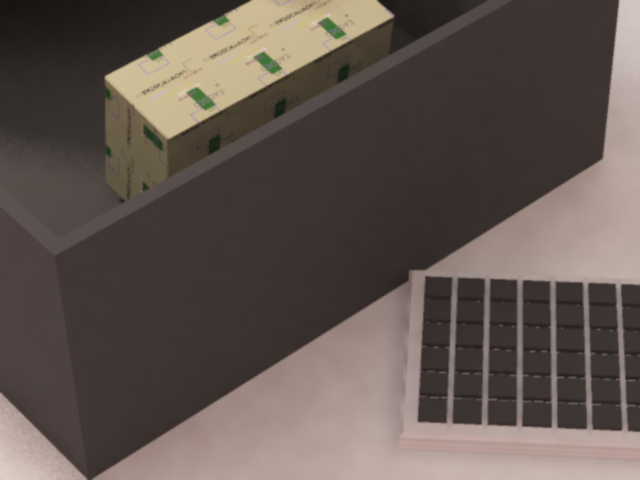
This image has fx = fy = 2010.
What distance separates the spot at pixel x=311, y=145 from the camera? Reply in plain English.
The spot at pixel x=311, y=145 sits 106.3 centimetres from the camera.
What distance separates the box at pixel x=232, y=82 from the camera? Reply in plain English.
The box at pixel x=232, y=82 sits 118.4 centimetres from the camera.
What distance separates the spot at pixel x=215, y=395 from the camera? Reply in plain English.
The spot at pixel x=215, y=395 sits 112.7 centimetres from the camera.
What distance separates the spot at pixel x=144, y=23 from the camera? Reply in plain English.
The spot at pixel x=144, y=23 sits 138.1 centimetres from the camera.
